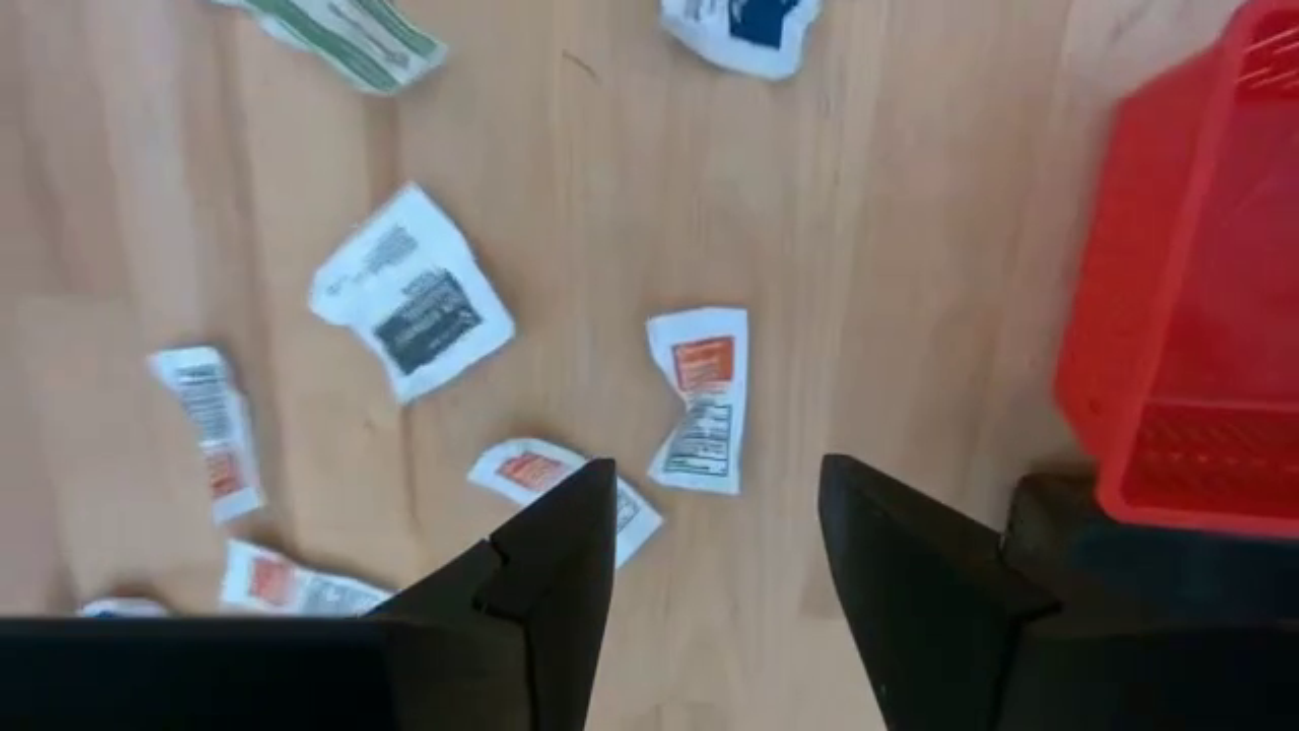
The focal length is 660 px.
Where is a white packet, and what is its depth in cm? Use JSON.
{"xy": [701, 336], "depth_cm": 20.5}
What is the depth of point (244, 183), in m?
0.203
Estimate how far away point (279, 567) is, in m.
0.245
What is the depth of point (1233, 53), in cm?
12.3
